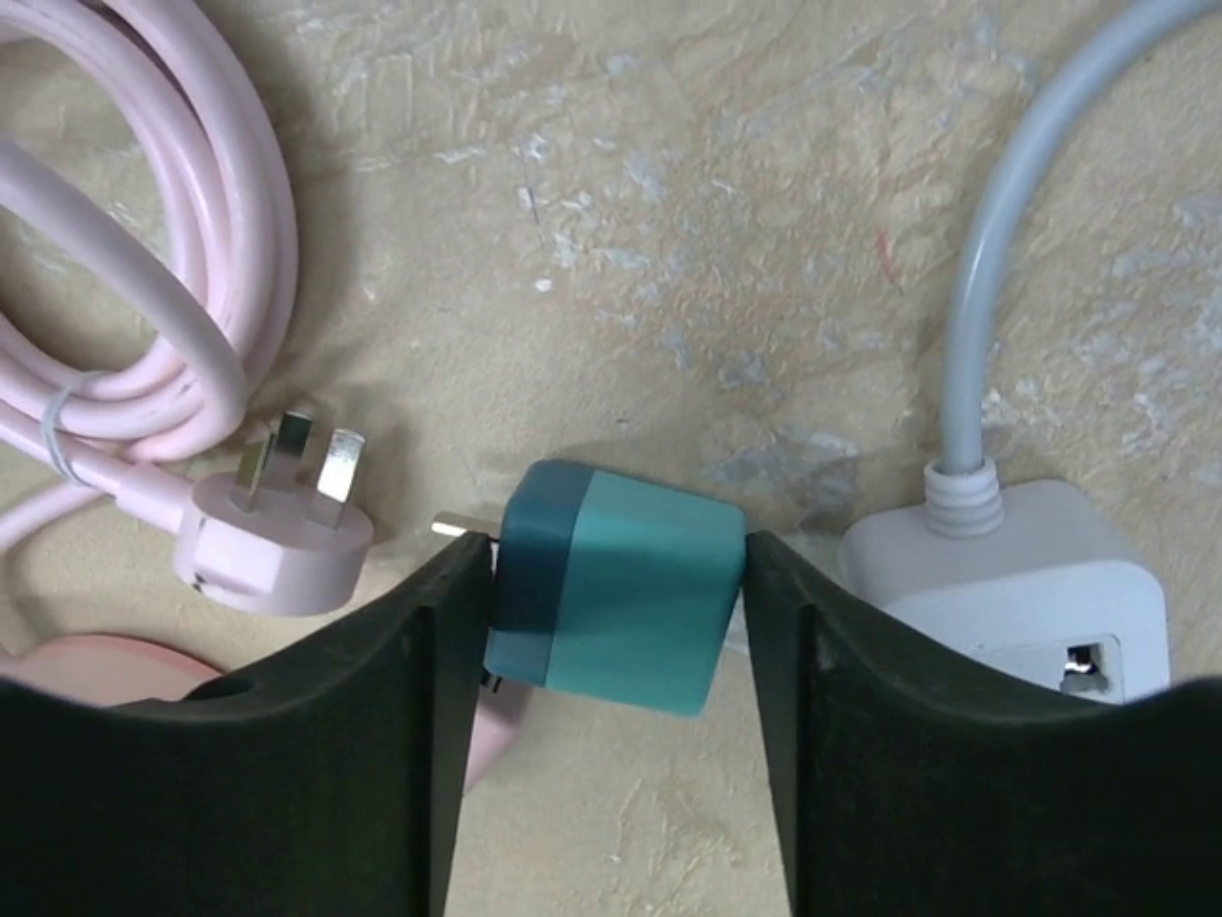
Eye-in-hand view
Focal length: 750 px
**Question:** With the camera at the origin and axes x right, y down, z forward, what are the coordinates of the plug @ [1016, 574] in metres?
**Answer:** (0.064, 0.017, 0.121)

**Question:** Give the 3D coordinates of the teal adapter relative to the camera origin, in metres, with the axis convention x right, y down, z forward.
**Answer:** (-0.001, 0.018, 0.138)

